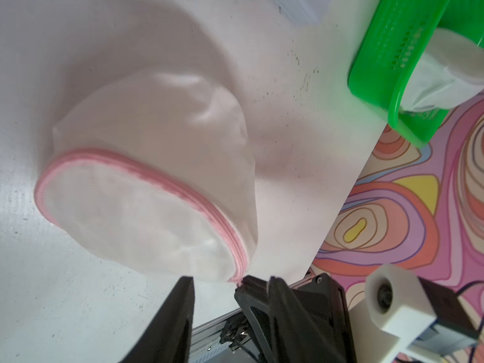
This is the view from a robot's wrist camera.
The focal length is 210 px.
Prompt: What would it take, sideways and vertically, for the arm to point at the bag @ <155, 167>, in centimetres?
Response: left: 4.3 cm; up: 3.4 cm

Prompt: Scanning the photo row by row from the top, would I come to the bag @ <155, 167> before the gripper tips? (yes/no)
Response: yes

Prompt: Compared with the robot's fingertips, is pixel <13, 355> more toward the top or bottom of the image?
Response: bottom

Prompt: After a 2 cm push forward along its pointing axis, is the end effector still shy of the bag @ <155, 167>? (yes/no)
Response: yes

